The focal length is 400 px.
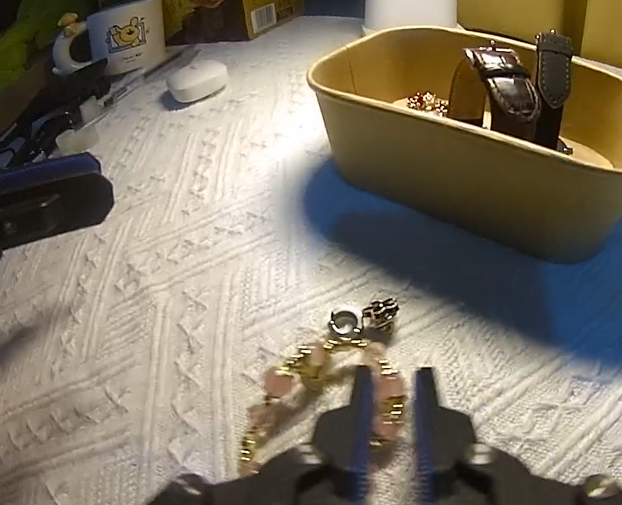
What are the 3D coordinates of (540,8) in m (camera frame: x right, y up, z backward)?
(0.226, 0.269, -0.309)

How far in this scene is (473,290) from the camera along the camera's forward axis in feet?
0.476

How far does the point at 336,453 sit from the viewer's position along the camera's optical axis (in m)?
0.078

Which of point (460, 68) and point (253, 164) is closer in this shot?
point (460, 68)

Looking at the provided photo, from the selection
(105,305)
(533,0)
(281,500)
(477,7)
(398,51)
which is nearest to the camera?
(281,500)

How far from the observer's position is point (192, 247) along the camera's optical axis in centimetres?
19.1

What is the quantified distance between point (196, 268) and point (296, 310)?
5.7 centimetres

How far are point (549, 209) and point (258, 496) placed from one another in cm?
13.3

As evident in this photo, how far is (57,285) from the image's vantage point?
0.193 meters

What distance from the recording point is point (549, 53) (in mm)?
140

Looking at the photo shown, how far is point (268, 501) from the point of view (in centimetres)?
6.3

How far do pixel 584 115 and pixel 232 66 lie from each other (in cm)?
31.6

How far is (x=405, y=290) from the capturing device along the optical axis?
151 mm

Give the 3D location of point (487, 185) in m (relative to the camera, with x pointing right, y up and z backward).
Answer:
(0.066, 0.027, -0.138)

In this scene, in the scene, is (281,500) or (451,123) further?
(451,123)

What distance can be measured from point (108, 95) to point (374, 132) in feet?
1.167

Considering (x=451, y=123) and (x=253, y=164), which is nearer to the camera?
(x=451, y=123)

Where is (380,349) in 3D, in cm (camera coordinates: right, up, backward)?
(2.4, -3.4, -13.5)

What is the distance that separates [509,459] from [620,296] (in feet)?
0.356

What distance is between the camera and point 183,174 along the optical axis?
0.238 metres

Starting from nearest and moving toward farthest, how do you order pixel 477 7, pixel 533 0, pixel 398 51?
pixel 398 51, pixel 533 0, pixel 477 7

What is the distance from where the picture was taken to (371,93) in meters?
0.226

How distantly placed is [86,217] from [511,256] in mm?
167
